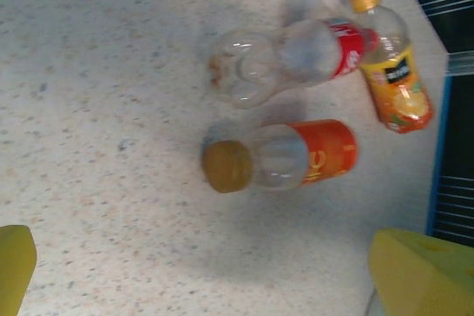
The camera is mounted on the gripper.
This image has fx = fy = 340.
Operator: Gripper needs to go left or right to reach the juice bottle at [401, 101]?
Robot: Right
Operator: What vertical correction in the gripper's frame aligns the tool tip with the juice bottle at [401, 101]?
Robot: 0.103 meters down
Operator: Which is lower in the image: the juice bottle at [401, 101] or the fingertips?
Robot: The fingertips
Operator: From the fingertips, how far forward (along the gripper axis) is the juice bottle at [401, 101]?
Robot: 0.336 meters
